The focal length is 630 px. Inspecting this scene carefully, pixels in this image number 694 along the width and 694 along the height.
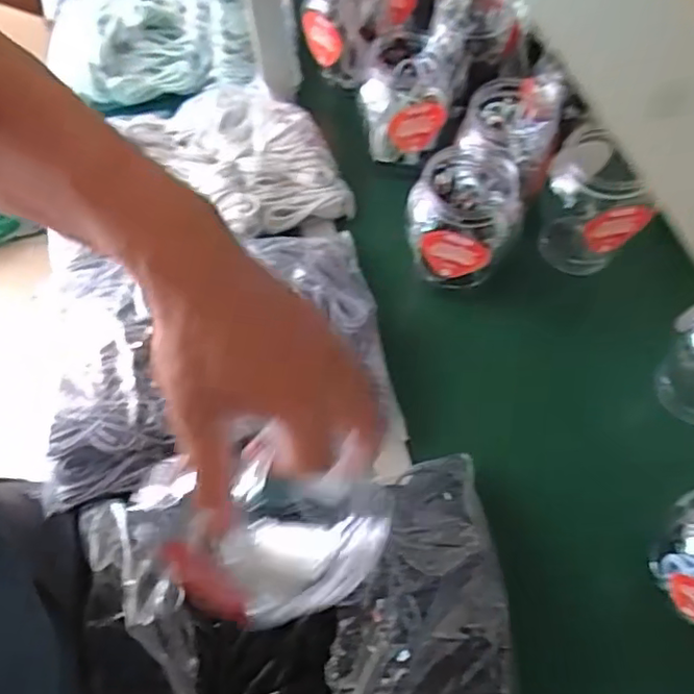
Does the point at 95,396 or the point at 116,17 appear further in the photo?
the point at 116,17

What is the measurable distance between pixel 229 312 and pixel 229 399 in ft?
0.14

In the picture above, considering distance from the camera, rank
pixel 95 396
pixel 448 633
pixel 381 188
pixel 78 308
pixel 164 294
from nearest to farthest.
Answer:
pixel 164 294, pixel 448 633, pixel 95 396, pixel 78 308, pixel 381 188

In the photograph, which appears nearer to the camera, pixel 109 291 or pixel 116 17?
pixel 109 291

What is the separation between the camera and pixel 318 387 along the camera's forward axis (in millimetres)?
324

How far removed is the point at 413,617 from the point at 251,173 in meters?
0.52

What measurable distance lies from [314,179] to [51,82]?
0.46m

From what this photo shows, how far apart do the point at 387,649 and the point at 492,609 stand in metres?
0.10

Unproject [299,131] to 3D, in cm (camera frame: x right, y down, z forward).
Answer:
(-6.0, -27.1, 78.9)

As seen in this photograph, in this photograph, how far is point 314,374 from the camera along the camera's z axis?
323mm

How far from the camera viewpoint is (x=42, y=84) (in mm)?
316

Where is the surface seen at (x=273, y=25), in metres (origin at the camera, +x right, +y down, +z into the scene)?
(-0.106, -0.466, 0.909)

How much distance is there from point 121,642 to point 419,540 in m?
0.26

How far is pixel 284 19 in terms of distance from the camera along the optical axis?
89.2 cm

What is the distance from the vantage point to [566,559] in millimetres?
645

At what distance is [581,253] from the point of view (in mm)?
733

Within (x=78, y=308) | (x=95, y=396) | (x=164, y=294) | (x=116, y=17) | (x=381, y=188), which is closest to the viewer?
(x=164, y=294)

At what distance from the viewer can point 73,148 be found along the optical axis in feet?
0.98

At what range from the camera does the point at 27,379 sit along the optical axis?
171.1cm

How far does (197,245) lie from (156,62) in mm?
720

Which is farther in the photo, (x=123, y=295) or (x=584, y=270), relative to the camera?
(x=584, y=270)

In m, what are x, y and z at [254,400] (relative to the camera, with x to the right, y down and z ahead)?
(-0.047, 0.027, 0.317)

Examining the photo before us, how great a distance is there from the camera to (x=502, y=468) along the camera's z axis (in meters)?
0.70
